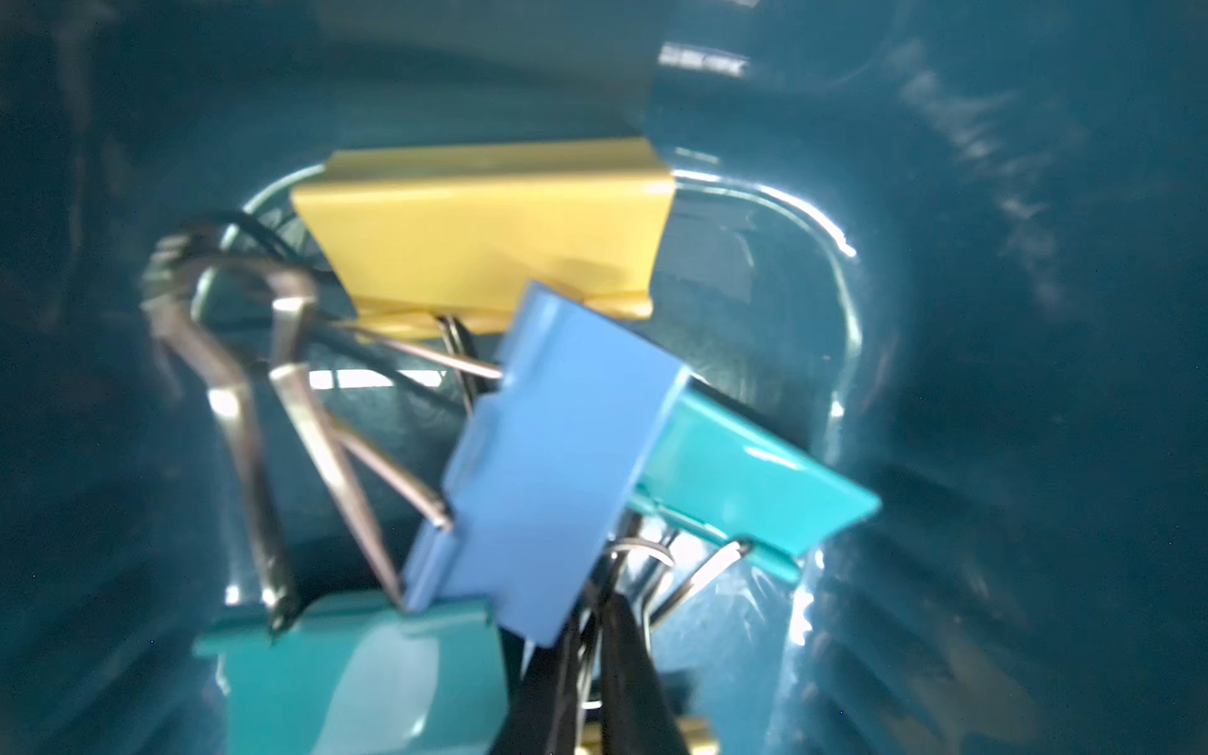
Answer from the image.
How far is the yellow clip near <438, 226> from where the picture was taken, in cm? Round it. 7 centimetres
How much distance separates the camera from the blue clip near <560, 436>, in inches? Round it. 3 inches
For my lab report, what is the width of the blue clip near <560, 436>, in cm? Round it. 3 centimetres
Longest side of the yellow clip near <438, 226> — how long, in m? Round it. 0.06 metres
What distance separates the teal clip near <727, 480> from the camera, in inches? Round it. 4 inches
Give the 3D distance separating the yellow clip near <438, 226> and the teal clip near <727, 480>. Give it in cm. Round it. 7 centimetres
